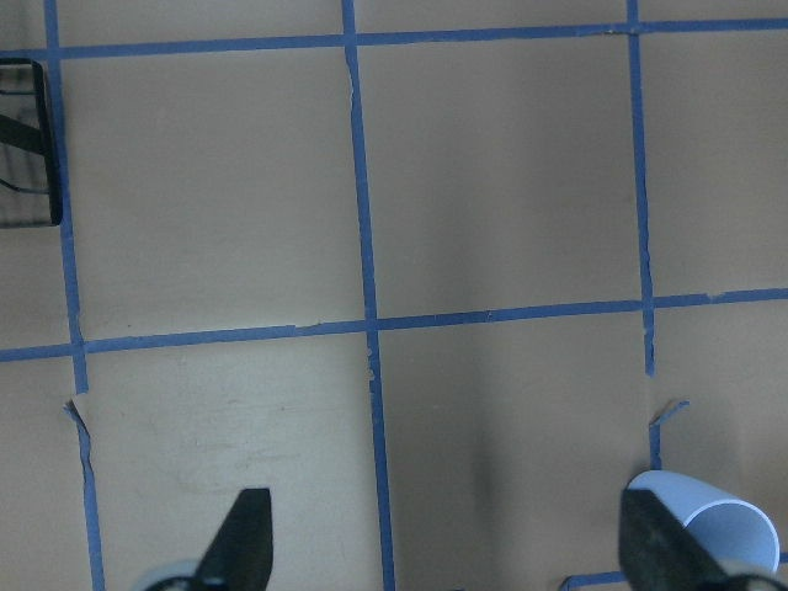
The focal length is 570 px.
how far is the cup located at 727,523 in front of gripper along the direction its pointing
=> Approx. 268mm
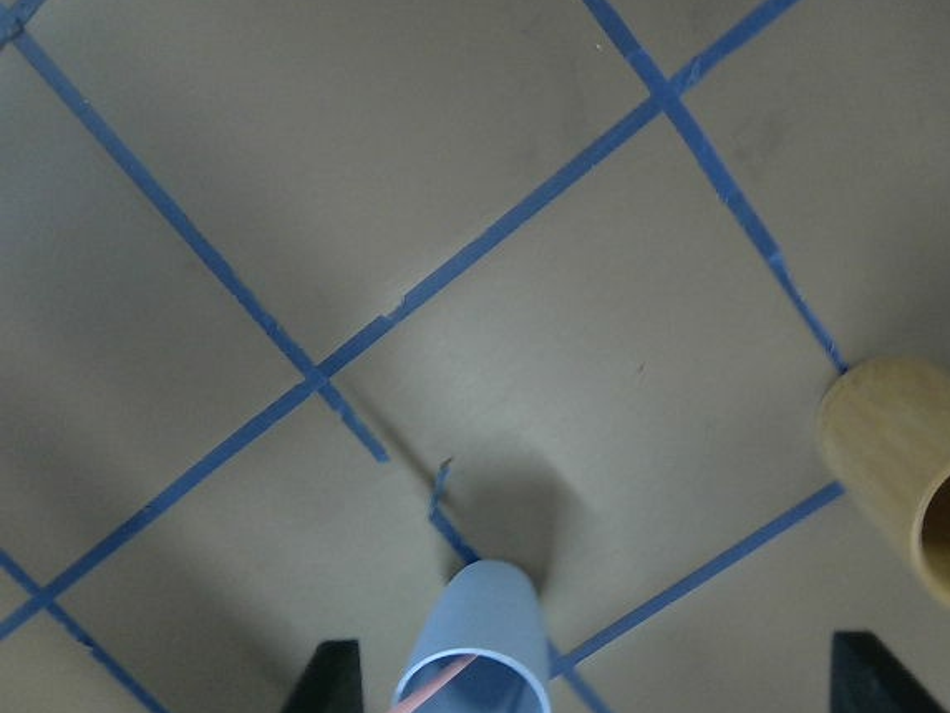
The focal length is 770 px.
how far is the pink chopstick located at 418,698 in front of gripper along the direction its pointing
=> Approx. 212mm
